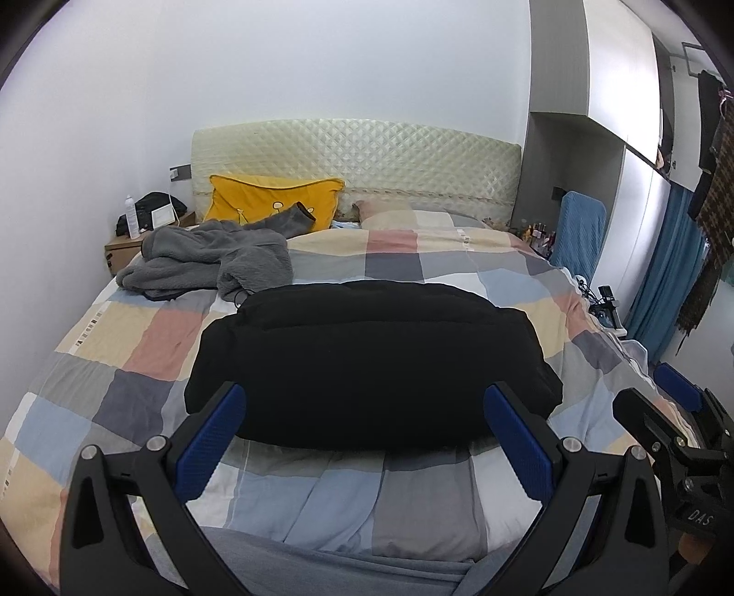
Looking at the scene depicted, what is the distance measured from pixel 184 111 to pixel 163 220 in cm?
61.2

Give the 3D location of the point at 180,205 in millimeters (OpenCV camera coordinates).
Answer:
(-1012, -535, 1268)

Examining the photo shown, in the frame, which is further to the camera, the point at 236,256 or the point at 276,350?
the point at 236,256

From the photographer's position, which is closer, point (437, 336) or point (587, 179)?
point (437, 336)

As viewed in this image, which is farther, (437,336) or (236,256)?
(236,256)

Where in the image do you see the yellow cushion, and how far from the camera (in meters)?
[271, 200], 1.129 meters

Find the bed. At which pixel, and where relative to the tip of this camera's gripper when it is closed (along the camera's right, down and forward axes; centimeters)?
[137, 349], offset (-51.2, 7.2, 35.5)

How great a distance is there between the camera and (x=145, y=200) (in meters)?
1.180

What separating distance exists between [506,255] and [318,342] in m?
0.892

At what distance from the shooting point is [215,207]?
109.4 centimetres

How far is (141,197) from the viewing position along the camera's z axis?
122.5 centimetres

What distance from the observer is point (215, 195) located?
42.91 inches

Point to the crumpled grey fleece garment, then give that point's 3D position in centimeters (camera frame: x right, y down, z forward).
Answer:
[206,258], at (-45.6, -12.7, 72.6)

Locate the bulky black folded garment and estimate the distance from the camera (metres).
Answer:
[372, 362], 0.327 metres

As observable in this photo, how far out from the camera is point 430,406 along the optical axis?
1.056 feet

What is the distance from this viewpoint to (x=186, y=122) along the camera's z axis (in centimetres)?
105.4

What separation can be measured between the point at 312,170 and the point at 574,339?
4.022 ft

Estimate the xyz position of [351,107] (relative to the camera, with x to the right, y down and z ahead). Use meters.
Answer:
(-0.059, -0.929, 1.117)

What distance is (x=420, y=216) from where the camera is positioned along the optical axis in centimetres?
114.1

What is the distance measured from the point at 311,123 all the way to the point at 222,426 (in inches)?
52.78

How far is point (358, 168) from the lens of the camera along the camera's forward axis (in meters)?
1.216
